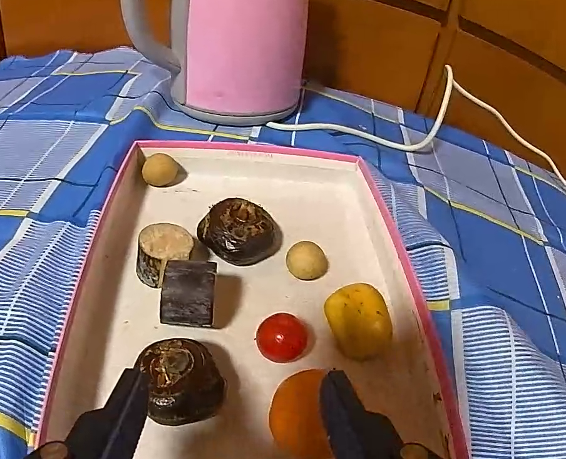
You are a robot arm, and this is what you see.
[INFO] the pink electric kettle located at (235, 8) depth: 0.312m
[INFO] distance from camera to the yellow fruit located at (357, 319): 0.204m
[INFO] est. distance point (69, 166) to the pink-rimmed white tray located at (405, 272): 0.291m
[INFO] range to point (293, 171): 0.320m
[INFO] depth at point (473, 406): 0.196m
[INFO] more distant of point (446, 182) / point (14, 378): point (446, 182)
